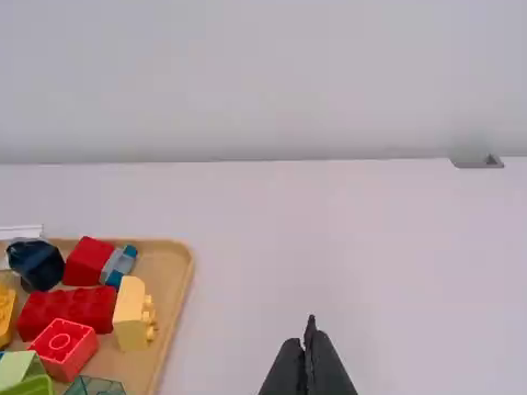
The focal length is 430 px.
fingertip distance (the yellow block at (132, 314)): 242 millimetres
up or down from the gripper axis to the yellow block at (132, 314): Down
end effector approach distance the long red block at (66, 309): 179 millimetres
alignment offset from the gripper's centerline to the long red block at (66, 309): 177 millimetres left, then 139 millimetres down
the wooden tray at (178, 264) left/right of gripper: Left
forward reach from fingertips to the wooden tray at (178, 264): 256 millimetres
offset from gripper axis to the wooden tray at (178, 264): 115 millimetres left, then 152 millimetres down
